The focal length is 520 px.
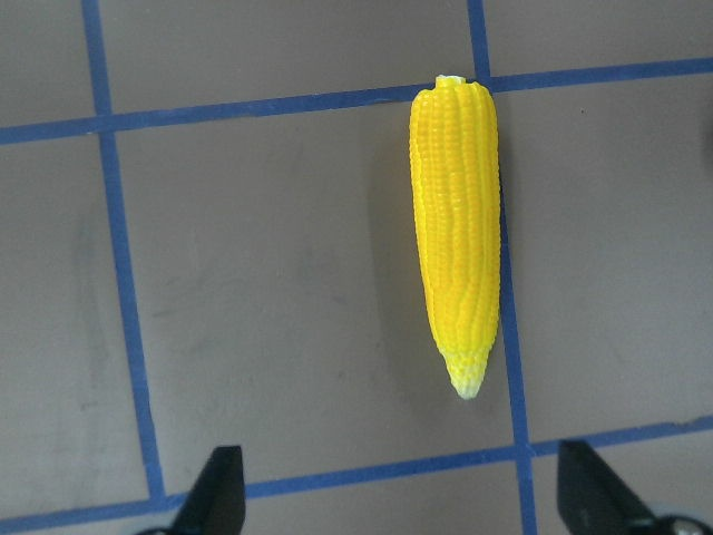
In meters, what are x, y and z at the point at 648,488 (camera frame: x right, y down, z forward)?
(0.197, 0.149, 0.349)

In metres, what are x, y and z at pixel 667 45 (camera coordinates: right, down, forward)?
(0.198, -0.144, 0.329)

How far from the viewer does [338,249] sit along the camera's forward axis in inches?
12.70

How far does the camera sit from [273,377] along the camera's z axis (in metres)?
0.325

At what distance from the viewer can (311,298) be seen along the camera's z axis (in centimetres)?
32.3

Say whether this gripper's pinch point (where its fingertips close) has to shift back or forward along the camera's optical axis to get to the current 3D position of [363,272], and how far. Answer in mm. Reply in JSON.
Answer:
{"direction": "forward", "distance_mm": 164}

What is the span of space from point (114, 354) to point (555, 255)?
28.4cm

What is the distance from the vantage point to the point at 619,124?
0.330m

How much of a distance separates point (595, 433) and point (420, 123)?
233 mm

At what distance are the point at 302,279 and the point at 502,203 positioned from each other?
136 millimetres

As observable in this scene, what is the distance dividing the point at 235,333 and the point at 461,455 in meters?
0.166

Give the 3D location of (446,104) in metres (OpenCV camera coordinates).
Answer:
(0.047, -0.089, 0.278)

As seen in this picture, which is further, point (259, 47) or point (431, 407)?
point (431, 407)

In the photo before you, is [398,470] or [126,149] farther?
[398,470]

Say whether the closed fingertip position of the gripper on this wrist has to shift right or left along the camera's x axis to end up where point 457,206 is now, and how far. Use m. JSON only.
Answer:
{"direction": "right", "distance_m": 0.042}

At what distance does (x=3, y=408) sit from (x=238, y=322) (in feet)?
0.497

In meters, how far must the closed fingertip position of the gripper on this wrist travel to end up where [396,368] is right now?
0.170

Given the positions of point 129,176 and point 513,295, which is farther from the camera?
point 513,295

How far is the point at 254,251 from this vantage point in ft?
1.045

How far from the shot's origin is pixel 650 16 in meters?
0.327

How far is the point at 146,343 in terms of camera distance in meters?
0.317

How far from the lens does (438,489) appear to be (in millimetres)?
337

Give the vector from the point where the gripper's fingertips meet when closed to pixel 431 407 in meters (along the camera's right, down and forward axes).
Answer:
(0.035, 0.031, 0.173)

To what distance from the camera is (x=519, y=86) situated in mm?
324

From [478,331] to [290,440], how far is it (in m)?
0.138
